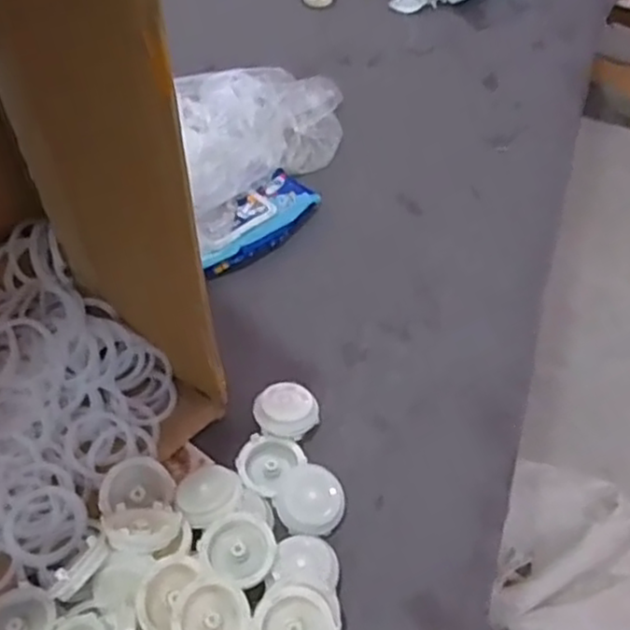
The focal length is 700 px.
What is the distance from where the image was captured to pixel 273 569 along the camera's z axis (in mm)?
561

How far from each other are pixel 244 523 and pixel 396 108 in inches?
24.61

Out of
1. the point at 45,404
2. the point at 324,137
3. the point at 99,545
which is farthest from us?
the point at 324,137

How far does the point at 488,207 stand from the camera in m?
0.85

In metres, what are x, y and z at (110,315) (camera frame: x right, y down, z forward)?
(-0.185, 0.000, 0.642)

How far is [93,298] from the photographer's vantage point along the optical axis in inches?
25.10

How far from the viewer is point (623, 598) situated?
1122 millimetres

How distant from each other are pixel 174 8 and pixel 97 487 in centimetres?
82.7

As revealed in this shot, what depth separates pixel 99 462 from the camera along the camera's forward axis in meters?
0.61

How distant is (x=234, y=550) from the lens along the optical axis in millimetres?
563

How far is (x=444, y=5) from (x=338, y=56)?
237 mm

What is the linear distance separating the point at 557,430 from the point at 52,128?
148.0 cm

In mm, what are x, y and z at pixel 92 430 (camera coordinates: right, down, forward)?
(-193, 100, 621)

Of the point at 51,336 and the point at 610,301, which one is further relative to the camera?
the point at 610,301

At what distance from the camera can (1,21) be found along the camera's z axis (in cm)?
42.9

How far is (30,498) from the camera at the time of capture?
1.893ft

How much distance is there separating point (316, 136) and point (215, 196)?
19.7 cm

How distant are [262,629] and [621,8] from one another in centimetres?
251.8

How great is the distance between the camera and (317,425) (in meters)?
0.66

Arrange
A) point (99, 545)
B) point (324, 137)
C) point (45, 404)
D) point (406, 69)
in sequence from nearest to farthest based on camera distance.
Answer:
point (99, 545), point (45, 404), point (324, 137), point (406, 69)

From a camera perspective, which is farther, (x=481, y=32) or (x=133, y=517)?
(x=481, y=32)

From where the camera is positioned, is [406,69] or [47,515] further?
[406,69]

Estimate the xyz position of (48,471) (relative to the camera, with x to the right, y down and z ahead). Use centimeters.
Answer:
(-22.0, 12.9, 59.1)
